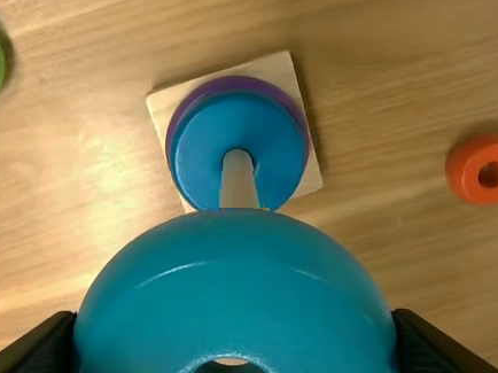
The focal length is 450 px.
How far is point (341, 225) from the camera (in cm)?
29.7
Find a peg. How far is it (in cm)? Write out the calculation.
Location: (238, 181)
Edges: (222, 178), (253, 178)
Apparent size = 253 - 222 = 31 px
Actual size ≈ 1.2 cm
Depth = focal length * actual size / apparent size = 450 * 1.2 / 31 = 17.4 cm
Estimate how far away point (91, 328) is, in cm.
7.8
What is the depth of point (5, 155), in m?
0.278
